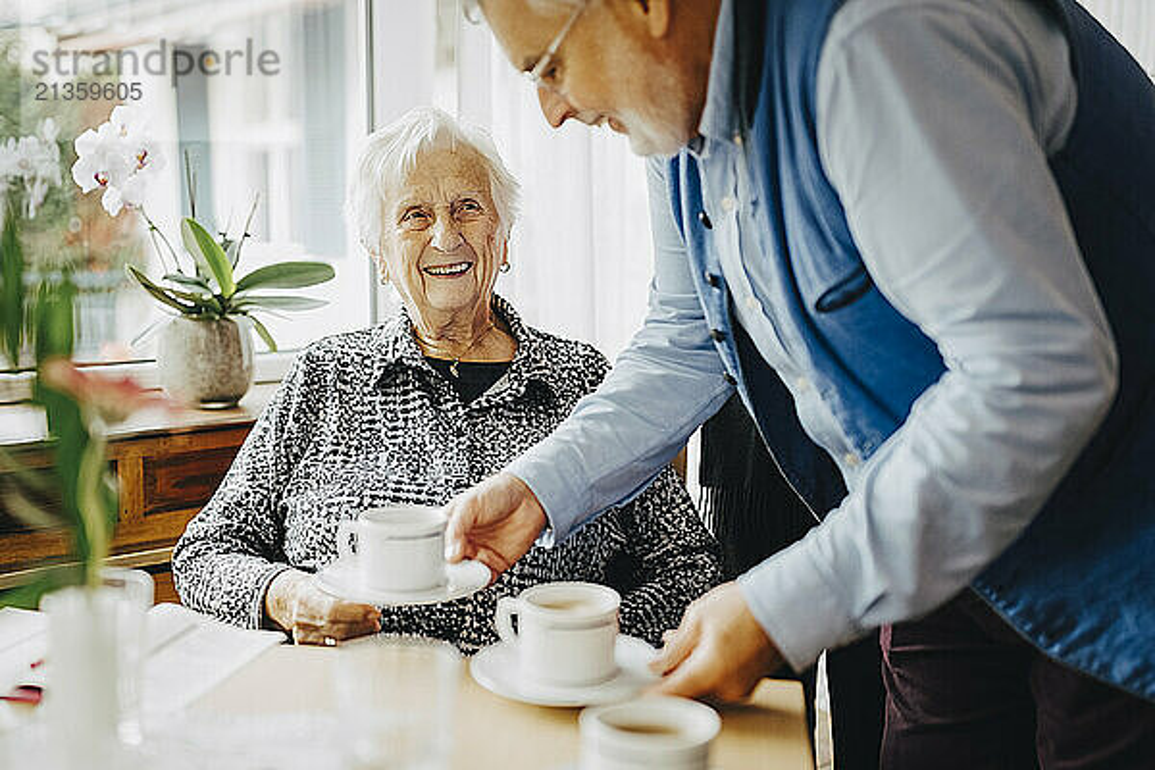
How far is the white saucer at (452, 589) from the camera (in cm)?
134.2
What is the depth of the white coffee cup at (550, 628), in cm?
115.3
